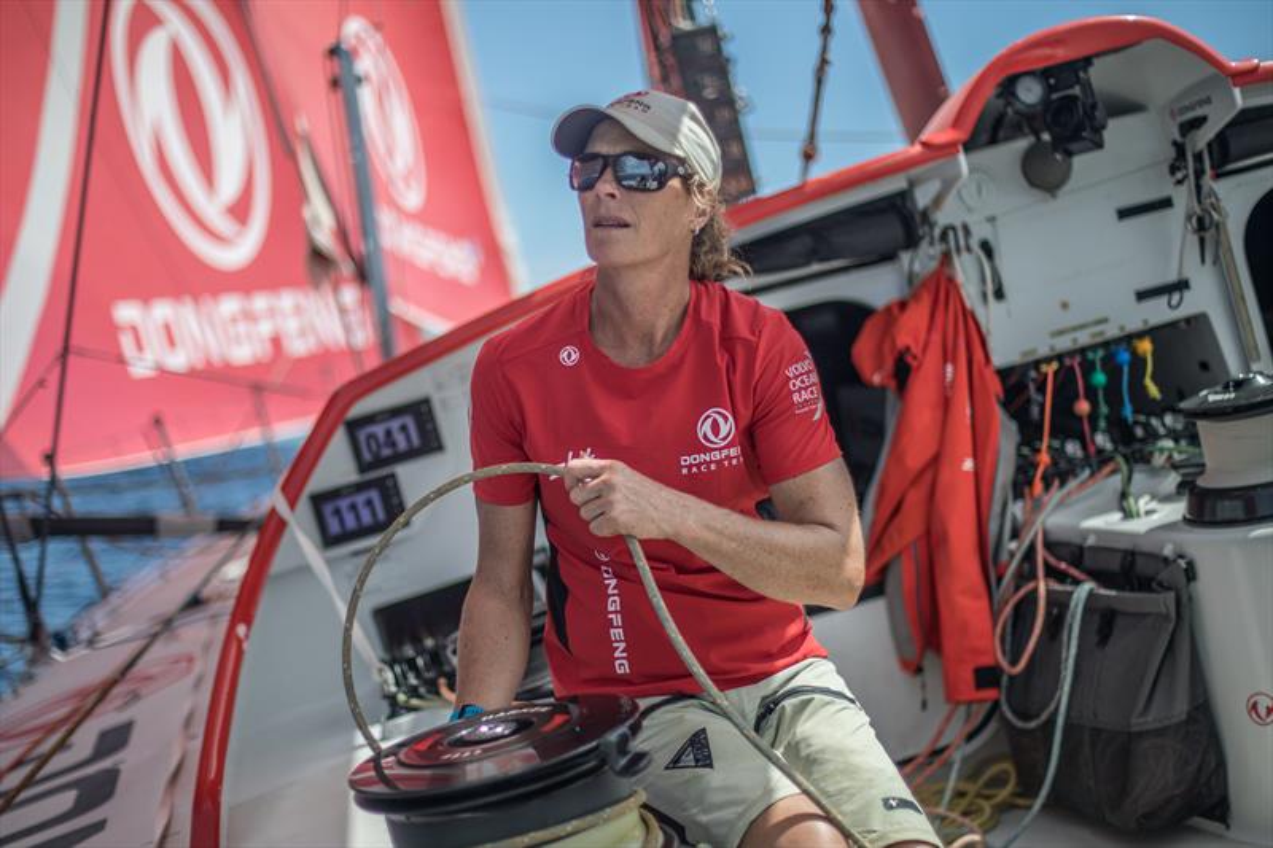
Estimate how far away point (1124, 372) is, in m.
3.600
